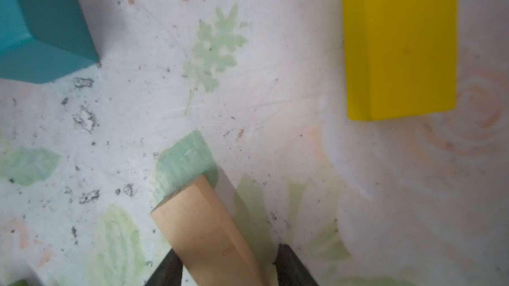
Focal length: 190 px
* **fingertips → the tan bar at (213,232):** 2 centimeters
